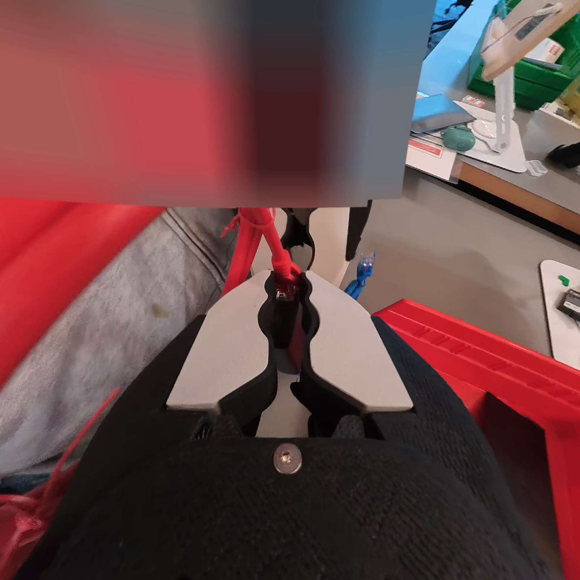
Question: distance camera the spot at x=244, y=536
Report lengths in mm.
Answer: Approx. 40 millimetres

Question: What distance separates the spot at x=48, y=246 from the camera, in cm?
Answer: Approx. 13.1 centimetres

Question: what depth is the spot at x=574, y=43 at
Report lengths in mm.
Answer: Approx. 606 millimetres

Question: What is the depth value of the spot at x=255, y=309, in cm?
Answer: Approx. 9.8 centimetres

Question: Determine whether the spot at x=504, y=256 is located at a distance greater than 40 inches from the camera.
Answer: No

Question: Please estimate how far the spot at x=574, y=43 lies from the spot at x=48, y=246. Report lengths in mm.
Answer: Approx. 1129 millimetres

